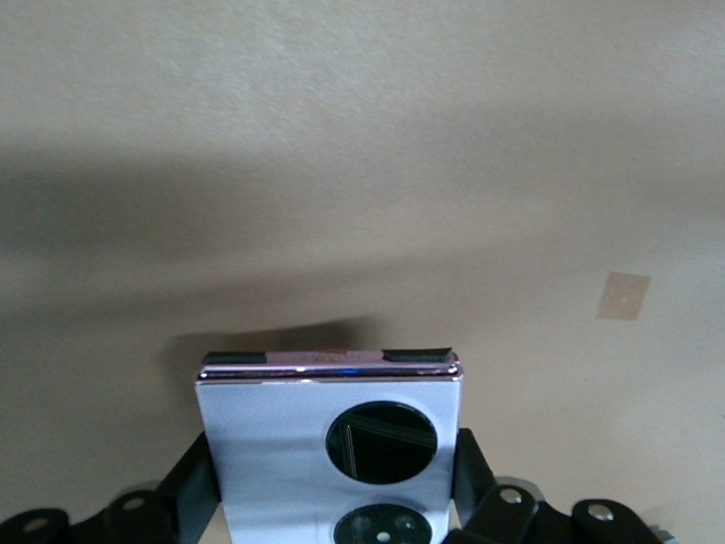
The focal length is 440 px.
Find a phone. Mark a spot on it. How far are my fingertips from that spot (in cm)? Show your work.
Where the fingertips would meet: at (338, 443), depth ~ 16.4 cm
Phone: at (333, 442), depth ~ 13.0 cm
Ahead = object depth - fingertip depth = 13.0 - 16.4 = -3.4 cm
Right of the fingertips ~ 0.1 cm
Down from the fingertips ~ -1.3 cm
Distance = sqrt(ahead**2 + right**2 + down**2) = sqrt((-3.4)**2 + 0.1**2 + (-1.3)**2) = 3.6 cm
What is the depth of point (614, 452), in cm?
25.0
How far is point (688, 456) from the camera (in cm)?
27.8
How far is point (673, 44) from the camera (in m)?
0.18
